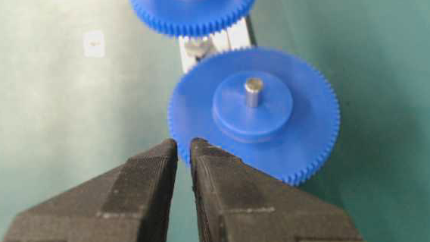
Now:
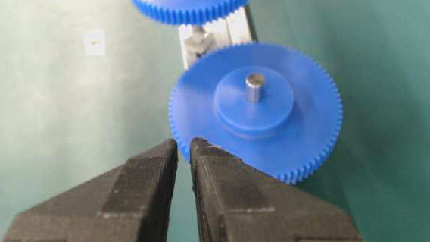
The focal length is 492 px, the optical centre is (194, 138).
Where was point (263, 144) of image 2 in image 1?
[261, 148]
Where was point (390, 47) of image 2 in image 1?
[387, 53]
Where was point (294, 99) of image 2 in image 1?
[293, 104]
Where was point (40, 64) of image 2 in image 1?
[40, 64]
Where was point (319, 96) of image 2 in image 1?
[317, 102]
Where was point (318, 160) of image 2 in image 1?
[315, 165]
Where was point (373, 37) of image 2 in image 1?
[371, 43]
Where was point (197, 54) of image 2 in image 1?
[196, 57]
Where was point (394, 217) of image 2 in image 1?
[390, 222]
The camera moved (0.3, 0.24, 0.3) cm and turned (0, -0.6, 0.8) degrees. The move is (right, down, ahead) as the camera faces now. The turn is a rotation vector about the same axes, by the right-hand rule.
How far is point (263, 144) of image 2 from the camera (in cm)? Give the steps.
Same point in image 1: (261, 148)
Lens distortion: small
With the camera's turn undone = (261, 148) rotated by (0, 0.6, -0.8) degrees = (266, 147)
Parallax in x = 266 - 263 = 3 px, too small to triangulate
Depth ≈ 33.0 cm
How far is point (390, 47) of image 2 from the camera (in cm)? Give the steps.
Same point in image 1: (387, 53)
Lens distortion: small
With the camera's turn undone = (387, 53) rotated by (0, 0.6, -0.8) degrees = (392, 50)
Parallax in y = 50 - 47 = 3 px, too small to triangulate
Depth ≈ 42.9 cm
